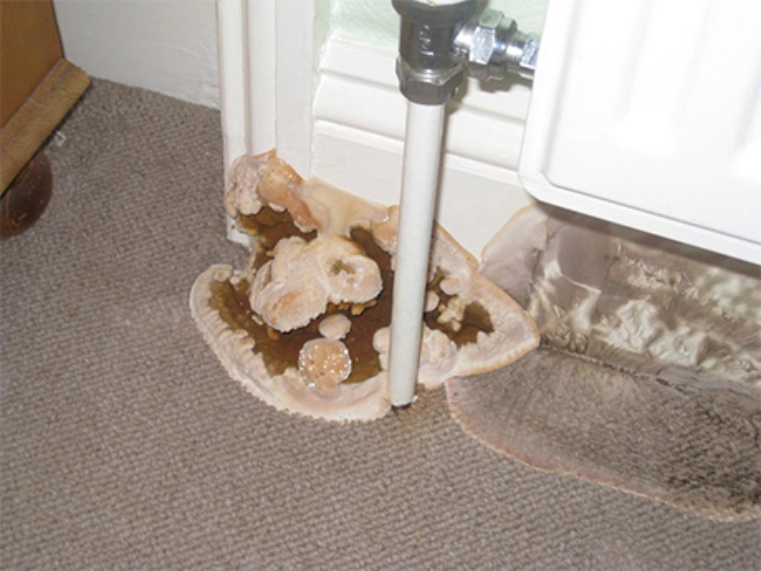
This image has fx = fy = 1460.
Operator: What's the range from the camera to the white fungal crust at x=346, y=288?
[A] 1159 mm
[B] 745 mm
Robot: B
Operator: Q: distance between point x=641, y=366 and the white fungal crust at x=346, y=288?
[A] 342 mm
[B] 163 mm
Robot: B
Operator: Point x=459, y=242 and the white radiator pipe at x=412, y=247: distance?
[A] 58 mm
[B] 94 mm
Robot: B
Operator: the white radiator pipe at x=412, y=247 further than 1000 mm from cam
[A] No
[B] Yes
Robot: A
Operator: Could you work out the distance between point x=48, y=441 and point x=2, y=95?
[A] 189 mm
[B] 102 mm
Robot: A
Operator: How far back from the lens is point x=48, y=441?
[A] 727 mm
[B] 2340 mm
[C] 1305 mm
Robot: A
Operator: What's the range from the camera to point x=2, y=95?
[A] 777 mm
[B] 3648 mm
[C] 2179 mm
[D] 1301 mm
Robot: A
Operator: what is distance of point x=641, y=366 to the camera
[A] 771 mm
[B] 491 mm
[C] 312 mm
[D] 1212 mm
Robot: A
